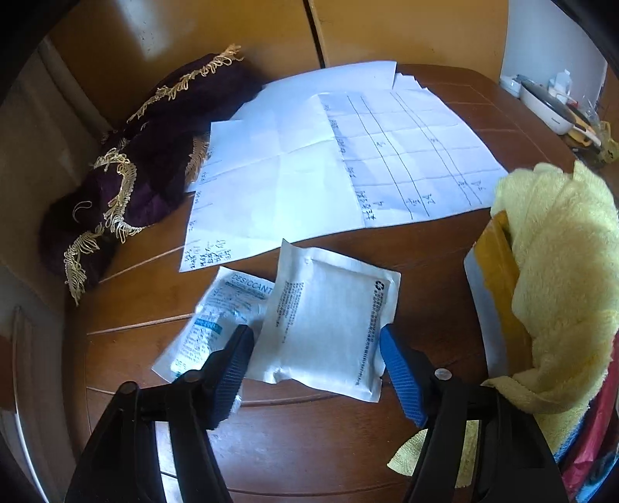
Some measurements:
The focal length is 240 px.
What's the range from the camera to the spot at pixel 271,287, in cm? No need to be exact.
14
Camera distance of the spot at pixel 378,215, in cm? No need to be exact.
15
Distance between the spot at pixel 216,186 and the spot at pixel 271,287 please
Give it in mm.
129
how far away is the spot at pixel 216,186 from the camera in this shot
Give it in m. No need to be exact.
0.20
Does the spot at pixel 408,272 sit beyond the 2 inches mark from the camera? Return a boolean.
True
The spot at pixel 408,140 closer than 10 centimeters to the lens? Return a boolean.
False
